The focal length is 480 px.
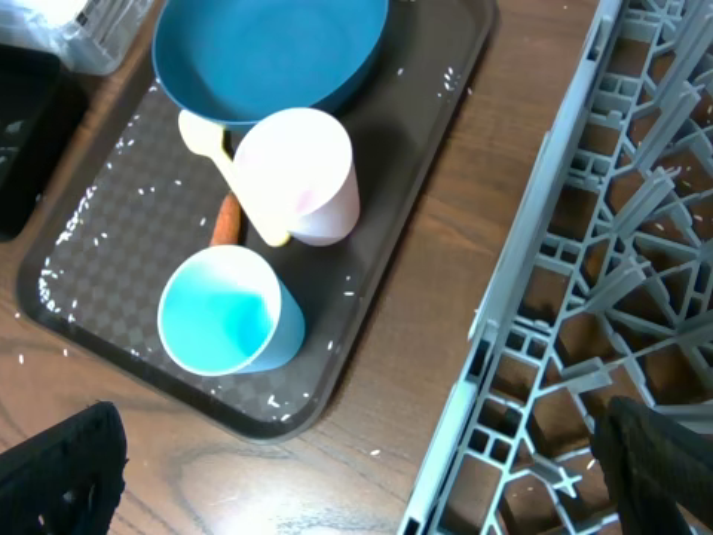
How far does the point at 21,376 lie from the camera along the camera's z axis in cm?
39.0

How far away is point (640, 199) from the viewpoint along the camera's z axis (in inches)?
10.42

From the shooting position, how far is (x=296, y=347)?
335 millimetres

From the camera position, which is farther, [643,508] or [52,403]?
[52,403]

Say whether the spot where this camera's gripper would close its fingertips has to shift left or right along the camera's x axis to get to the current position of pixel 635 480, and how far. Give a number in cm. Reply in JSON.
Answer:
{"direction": "right", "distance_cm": 4.7}

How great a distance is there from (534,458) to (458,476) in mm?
49

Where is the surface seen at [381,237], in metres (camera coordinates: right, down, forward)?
(0.018, -0.023, 0.362)

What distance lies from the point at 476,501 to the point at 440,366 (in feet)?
0.28

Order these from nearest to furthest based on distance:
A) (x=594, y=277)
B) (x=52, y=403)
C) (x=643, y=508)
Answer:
1. (x=643, y=508)
2. (x=594, y=277)
3. (x=52, y=403)

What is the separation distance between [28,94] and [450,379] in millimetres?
496

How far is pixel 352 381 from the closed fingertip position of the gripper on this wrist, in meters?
0.25

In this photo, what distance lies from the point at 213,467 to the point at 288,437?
0.204 ft

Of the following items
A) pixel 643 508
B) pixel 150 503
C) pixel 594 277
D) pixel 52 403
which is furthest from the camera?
pixel 52 403

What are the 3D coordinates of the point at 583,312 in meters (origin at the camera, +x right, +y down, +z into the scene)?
(0.146, 0.029, 0.312)

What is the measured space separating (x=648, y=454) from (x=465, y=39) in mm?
392

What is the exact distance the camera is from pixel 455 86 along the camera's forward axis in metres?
0.39

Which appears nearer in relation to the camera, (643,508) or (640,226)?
(643,508)

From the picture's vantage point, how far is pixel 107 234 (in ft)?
1.35

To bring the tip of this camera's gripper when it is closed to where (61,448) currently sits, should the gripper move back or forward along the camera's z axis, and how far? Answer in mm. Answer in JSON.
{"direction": "back", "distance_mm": 18}

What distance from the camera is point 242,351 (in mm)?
342

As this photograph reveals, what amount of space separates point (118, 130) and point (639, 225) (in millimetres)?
434

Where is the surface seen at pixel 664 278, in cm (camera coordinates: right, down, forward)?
(19.3, 0.7, 30.2)

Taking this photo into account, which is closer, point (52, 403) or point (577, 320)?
point (577, 320)

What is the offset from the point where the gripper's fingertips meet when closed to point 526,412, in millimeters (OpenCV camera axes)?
(104, 53, 198)

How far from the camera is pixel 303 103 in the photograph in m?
0.41

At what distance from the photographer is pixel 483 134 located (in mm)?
373

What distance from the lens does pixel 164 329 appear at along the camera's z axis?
279mm
